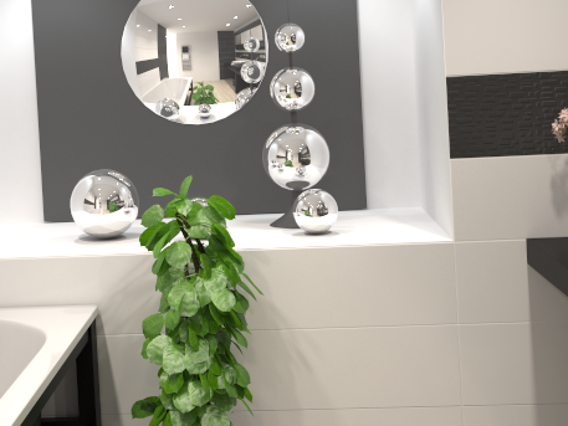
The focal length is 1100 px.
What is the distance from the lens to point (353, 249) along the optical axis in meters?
3.84

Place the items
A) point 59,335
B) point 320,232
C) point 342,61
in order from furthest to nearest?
point 342,61, point 320,232, point 59,335

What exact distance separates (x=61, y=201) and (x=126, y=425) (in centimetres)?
113

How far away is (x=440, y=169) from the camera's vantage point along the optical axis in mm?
4025

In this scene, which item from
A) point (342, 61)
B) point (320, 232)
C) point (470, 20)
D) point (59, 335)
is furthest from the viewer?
point (342, 61)

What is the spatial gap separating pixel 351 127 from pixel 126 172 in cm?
96

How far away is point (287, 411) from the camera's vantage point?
12.8 feet

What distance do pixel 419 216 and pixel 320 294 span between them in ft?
2.40

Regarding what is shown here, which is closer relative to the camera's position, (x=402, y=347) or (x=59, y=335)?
(x=59, y=335)

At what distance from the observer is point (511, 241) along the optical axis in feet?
12.6

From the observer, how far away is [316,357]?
12.8 feet

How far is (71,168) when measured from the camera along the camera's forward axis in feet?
15.1

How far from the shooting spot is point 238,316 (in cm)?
362

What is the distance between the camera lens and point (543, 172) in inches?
150

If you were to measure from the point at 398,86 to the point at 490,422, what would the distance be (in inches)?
55.9

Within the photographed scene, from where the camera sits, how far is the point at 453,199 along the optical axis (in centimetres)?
381

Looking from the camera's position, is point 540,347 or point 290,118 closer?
point 540,347

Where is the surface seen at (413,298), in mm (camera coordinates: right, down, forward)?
(433, 285, 3860)

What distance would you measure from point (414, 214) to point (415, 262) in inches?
25.8

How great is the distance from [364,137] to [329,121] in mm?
162

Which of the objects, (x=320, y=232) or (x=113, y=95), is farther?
(x=113, y=95)

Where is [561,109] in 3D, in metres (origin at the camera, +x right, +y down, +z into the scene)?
(0.92, -0.35, 3.77)

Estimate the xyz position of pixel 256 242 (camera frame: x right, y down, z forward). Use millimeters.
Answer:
(-99, 104, 3946)
